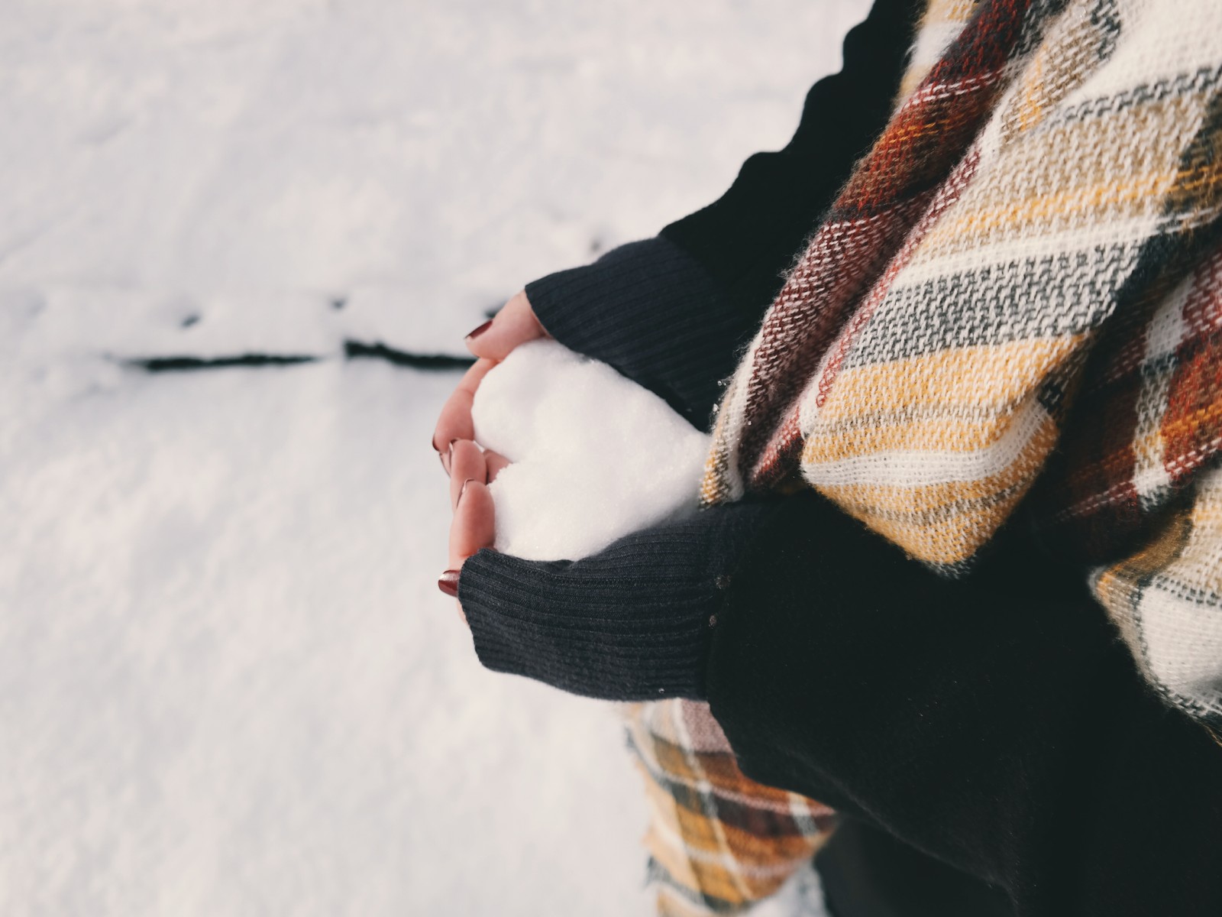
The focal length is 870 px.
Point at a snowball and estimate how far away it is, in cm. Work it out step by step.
Pixel: (582, 454)
Endpoints: (476, 395), (692, 513)
Span in the image = √((692 − 476)² + (513 − 395)²) = 246 px
Actual span ≈ 9.2 cm
Depth = focal length × actual span ÷ span in the image = 870 × 9.2 ÷ 246 = 32.5 cm
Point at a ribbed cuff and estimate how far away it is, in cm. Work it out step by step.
Pixel: (610, 609)
Endpoints: (476, 641), (727, 582)
Span in the image = √((727 − 476)² + (641 − 582)²) = 258 px
Actual span ≈ 8.2 cm
Depth = focal length × actual span ÷ span in the image = 870 × 8.2 ÷ 258 = 27.7 cm
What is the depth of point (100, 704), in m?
0.480
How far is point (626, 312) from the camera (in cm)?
33.4
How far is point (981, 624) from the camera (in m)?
0.238
